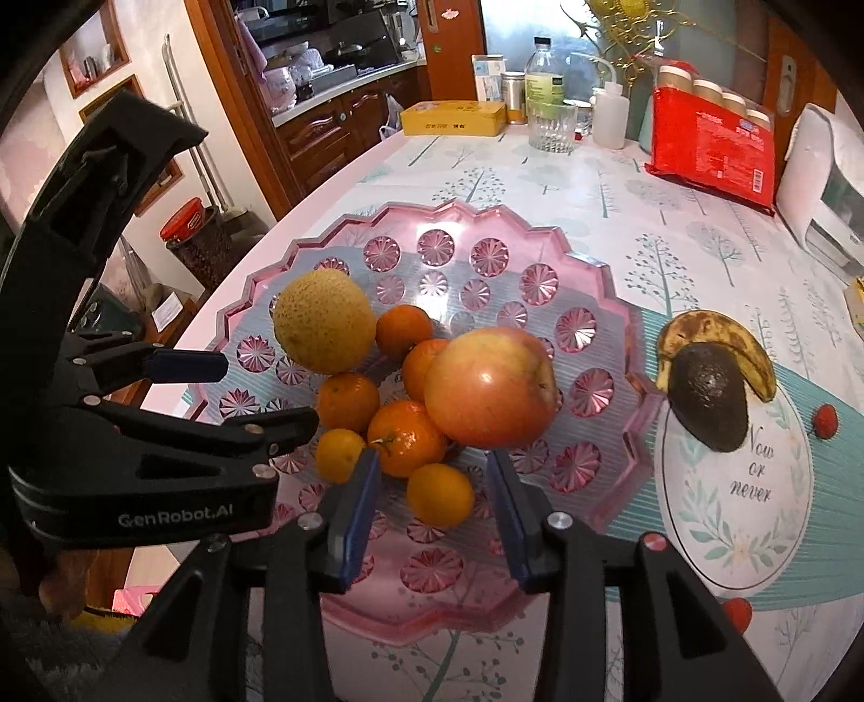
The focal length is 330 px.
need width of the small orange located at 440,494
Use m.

Around 0.035 meters across.

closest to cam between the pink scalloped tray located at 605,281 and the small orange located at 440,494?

Going with the small orange.

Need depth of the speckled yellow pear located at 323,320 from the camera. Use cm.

17.2 centimeters, roughly.

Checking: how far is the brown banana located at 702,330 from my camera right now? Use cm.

Roughly 19.2 centimeters from the viewpoint.

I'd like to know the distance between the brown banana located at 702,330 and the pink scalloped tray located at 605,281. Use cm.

Close to 11.1 centimeters.

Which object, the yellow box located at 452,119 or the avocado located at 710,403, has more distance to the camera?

The yellow box.

